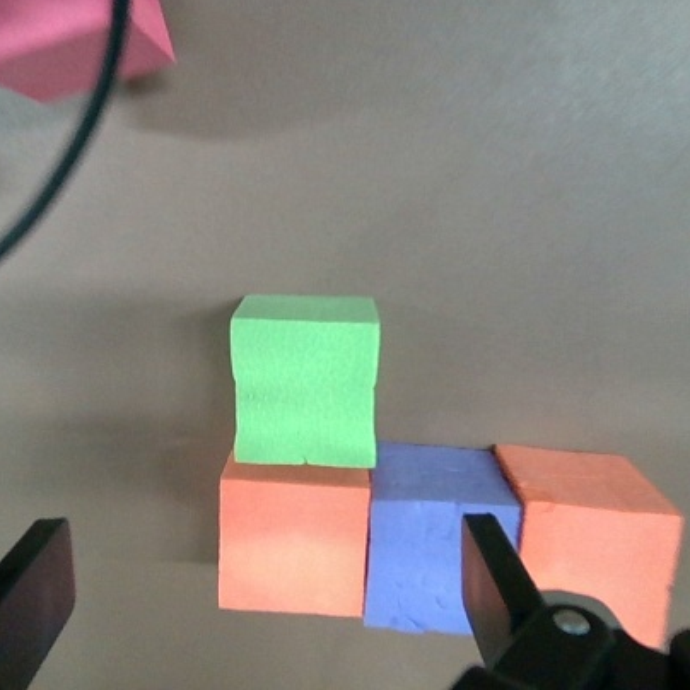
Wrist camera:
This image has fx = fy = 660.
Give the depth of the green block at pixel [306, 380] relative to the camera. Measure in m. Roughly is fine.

0.26 meters, roughly.

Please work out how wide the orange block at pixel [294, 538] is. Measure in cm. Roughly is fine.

Looks like 6 centimeters.

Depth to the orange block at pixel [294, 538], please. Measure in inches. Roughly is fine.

11 inches from the camera.

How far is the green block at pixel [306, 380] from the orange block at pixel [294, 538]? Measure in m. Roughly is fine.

Straight line: 0.07 meters.

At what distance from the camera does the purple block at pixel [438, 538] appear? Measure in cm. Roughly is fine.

Estimated at 27 centimeters.

